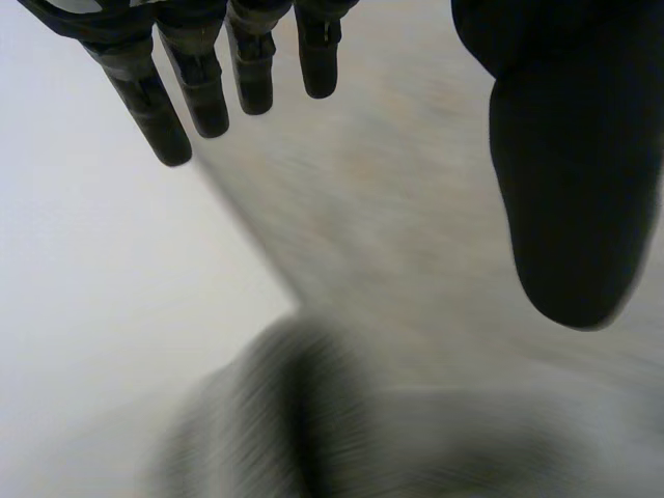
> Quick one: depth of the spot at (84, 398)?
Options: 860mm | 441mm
441mm
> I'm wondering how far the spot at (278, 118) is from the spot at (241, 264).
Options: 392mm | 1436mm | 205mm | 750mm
205mm
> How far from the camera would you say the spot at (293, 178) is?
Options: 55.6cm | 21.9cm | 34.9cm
55.6cm
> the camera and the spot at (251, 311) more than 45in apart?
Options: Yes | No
No
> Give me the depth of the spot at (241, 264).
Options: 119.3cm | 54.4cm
54.4cm
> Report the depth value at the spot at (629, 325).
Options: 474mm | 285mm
474mm
